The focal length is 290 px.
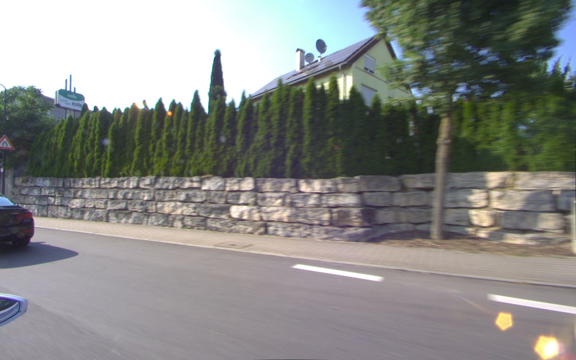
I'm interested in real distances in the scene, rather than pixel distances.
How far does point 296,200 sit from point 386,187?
272 centimetres

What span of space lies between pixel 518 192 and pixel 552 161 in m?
1.10

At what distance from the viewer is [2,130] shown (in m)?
17.5

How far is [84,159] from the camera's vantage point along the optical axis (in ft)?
47.5

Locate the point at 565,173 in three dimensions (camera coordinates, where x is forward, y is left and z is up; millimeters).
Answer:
(6957, -6558, 272)

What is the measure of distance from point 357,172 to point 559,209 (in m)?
4.83

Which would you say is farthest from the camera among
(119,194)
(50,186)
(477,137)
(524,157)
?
(50,186)

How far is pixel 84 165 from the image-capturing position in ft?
47.7

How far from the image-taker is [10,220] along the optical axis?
6577 mm

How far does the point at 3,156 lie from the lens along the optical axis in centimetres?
1886

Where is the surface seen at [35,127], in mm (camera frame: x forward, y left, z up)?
(17778, 15243, 3394)

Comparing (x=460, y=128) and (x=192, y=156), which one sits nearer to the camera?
(x=460, y=128)

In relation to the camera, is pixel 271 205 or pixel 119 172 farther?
pixel 119 172

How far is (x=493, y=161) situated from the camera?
8283mm

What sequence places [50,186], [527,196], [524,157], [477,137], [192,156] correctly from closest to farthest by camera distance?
[527,196] < [524,157] < [477,137] < [192,156] < [50,186]

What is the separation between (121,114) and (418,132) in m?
13.0

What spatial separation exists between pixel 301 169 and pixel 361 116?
2416 mm

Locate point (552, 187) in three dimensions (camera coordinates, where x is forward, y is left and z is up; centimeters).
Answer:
(708, -634, -5)

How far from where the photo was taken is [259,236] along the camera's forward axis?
8.73 metres

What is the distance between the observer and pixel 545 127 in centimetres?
754

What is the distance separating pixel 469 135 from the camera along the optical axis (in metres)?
8.78

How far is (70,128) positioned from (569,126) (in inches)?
794

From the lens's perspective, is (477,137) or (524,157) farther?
(477,137)
